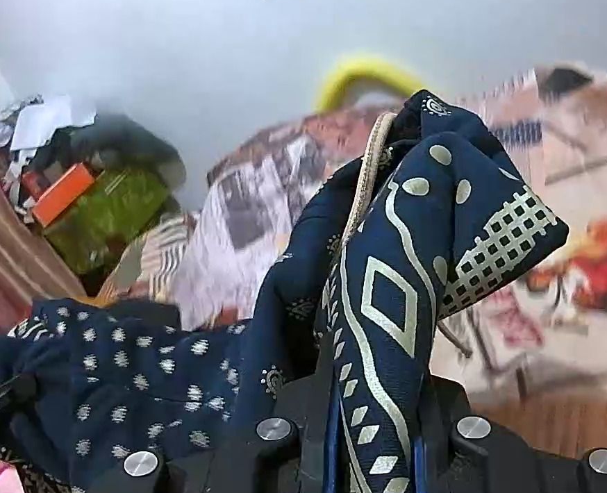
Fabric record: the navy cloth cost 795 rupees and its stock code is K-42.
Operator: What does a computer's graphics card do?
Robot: It processes and renders the images shown on the screen.
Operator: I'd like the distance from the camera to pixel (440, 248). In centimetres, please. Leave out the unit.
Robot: 10.3
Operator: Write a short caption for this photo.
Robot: A gripper holds up a patterned navy cloth in a cluttered room.
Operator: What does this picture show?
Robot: A dark gripper is holding a bunched navy cloth with pale printed patterns, with a patterned bedspread, a pile of assorted items and a plain wall behind it.
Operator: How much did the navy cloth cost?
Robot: 795 rupees
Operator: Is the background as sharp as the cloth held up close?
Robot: No, the background looks blurrier than the cloth in front.
